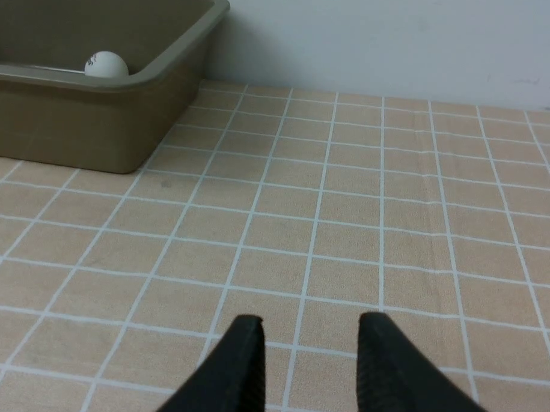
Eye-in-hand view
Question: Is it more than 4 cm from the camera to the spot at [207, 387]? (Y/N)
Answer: Y

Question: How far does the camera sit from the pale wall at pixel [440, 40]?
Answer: roughly 53.6 cm

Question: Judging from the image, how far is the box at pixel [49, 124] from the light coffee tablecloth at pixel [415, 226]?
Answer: roughly 27.5 cm

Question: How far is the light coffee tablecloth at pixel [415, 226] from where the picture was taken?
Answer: roughly 39.2 cm

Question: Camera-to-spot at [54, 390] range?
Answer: roughly 27.2 cm

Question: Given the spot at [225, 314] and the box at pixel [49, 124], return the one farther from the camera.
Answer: the box at pixel [49, 124]

